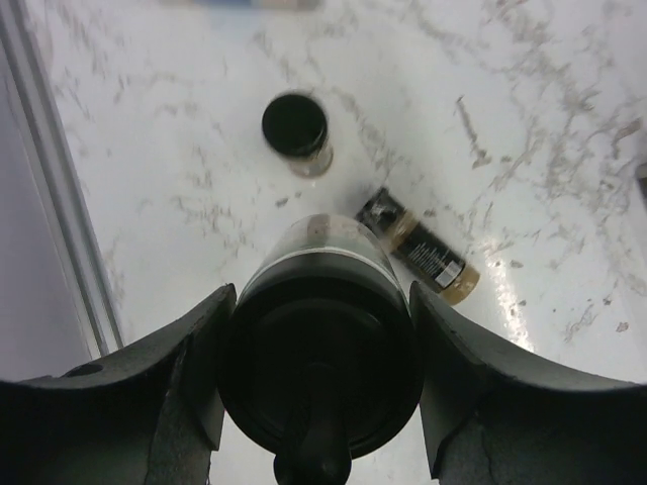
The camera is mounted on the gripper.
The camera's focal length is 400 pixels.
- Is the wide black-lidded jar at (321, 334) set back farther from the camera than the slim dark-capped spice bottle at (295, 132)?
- no
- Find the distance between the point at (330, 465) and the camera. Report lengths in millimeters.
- The point at (330, 465) is at a depth of 77 mm.
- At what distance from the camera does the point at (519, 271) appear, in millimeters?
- The point at (519, 271) appears at a camera distance of 337 mm.
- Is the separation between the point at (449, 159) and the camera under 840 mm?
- yes
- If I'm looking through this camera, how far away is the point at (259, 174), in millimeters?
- The camera sees the point at (259, 174) at a depth of 347 mm.
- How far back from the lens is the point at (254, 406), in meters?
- The point at (254, 406) sits 0.112 m from the camera.
